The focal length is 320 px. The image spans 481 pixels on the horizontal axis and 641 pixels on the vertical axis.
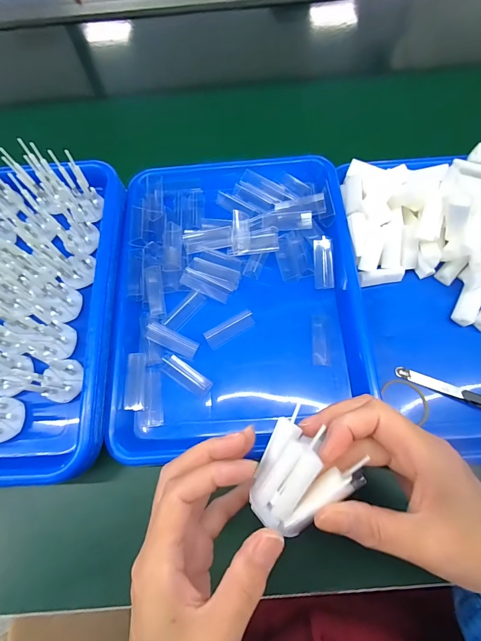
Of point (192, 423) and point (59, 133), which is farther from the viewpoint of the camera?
point (59, 133)

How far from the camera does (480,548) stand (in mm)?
167

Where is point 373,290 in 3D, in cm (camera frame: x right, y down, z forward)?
(14.4, -3.3, 35.0)

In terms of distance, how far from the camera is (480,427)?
30.4cm

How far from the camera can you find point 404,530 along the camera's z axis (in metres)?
0.178

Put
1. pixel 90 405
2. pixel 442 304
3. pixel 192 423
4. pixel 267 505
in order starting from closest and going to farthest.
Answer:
pixel 267 505
pixel 90 405
pixel 192 423
pixel 442 304

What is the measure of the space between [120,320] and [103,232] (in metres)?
0.096

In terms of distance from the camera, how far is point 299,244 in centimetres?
36.0

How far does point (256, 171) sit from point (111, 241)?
7.42 inches

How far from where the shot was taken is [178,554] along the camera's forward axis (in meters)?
0.179

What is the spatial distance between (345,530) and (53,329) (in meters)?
0.291

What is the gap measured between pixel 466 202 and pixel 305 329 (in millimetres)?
188

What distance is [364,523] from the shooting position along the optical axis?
0.181 metres

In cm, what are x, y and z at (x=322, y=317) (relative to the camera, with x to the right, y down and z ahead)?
(8.7, -0.3, 34.3)

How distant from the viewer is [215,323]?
0.347m

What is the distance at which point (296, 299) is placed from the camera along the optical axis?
1.141ft

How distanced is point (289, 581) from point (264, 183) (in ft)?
1.352

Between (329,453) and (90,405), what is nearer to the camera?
(329,453)

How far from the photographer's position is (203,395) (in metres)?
0.325

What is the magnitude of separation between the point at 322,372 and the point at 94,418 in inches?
8.56

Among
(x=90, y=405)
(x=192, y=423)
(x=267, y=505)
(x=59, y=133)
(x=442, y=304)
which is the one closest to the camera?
(x=267, y=505)

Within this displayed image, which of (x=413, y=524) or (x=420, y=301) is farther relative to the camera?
(x=420, y=301)

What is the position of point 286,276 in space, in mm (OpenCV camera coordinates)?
(50, -48, 353)
